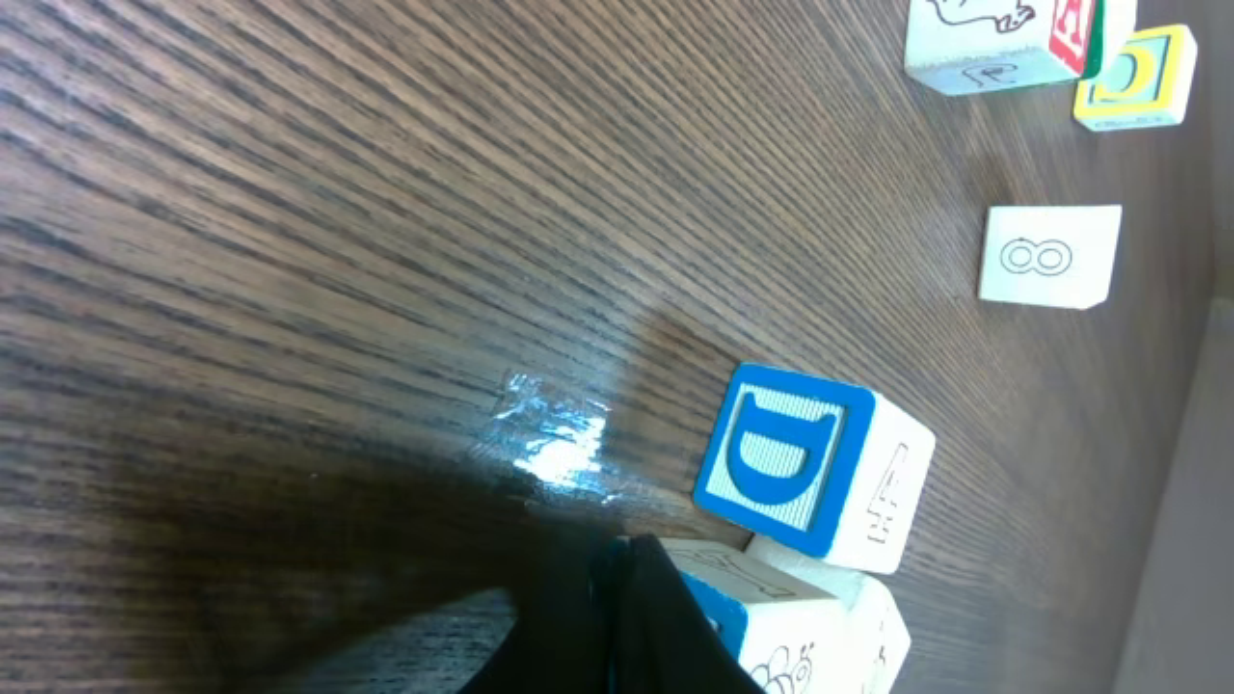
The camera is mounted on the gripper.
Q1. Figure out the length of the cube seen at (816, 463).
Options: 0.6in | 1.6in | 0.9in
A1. 1.6in

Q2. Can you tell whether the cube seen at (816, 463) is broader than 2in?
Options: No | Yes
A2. No

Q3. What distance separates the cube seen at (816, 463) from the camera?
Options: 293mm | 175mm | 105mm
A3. 105mm

